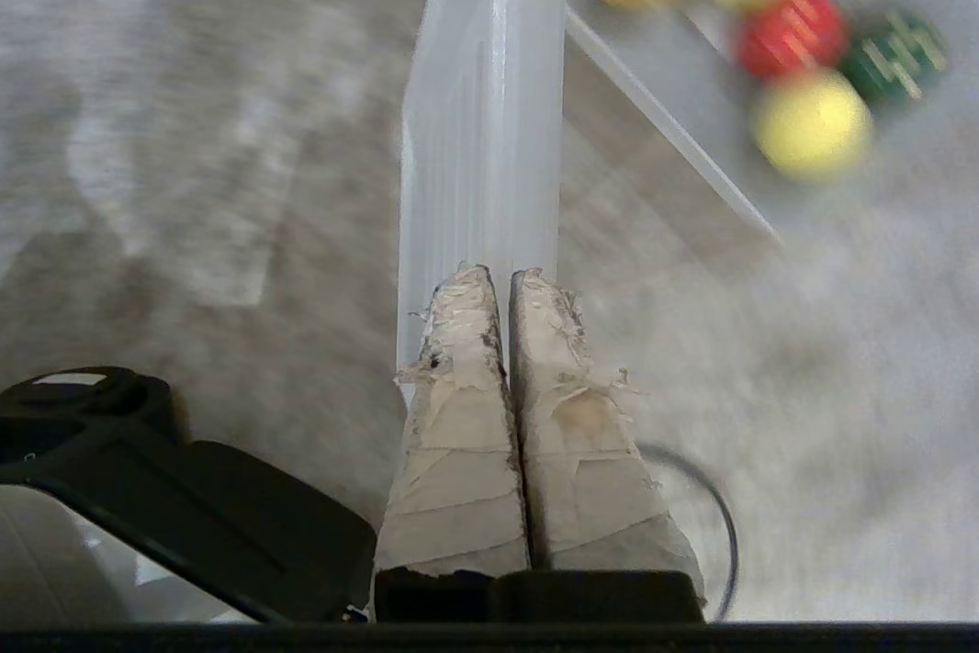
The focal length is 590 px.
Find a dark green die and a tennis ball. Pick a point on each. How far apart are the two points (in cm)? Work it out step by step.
Dark green die: pixel (894, 61), depth ≈ 38.0 cm
Tennis ball: pixel (812, 117), depth ≈ 39.1 cm
Gap across the image ≈ 5.8 cm
Depth gap = 39.1 − 38.0 = 1.1 cm
Total distance = √(gap across the image² + depth gap²) = √(5.8² + 1.1²) = 5.9 cm
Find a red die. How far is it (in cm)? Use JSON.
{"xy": [792, 43], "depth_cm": 38.4}
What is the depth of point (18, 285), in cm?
51.9
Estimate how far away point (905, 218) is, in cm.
45.2
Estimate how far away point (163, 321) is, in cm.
51.8
